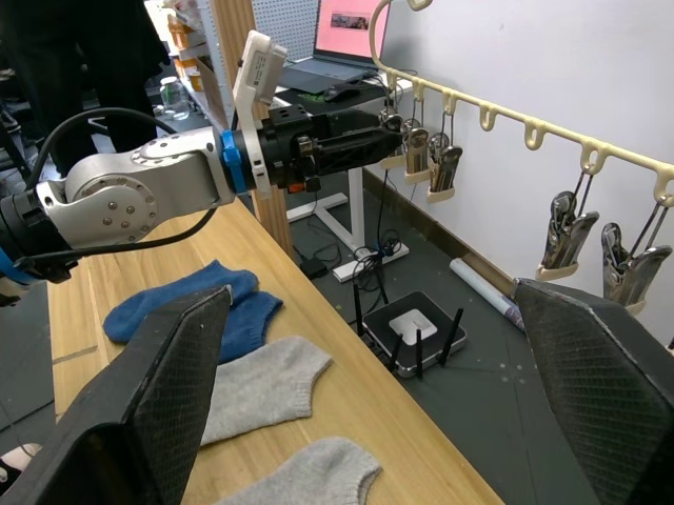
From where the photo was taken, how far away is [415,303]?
4.218 feet

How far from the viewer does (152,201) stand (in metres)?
0.293

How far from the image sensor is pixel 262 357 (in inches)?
17.61

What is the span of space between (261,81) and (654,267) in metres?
0.260

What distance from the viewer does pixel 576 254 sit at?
0.855 ft

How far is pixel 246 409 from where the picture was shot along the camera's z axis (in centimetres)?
40.2

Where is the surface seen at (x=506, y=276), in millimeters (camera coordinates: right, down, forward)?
(524, 72, 1280)

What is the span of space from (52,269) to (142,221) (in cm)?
7.0

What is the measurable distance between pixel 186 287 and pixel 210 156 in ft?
0.953

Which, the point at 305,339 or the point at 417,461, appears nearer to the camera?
the point at 417,461

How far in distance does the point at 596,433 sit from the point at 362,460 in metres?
0.320

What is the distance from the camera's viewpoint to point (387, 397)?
1.344ft

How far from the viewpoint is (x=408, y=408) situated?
399mm

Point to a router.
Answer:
(412, 327)

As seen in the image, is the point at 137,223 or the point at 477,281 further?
the point at 477,281

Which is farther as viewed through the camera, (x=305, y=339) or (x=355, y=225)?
(x=355, y=225)

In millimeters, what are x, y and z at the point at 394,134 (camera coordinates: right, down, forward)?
(44, -93, 320)

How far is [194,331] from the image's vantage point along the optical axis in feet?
0.263
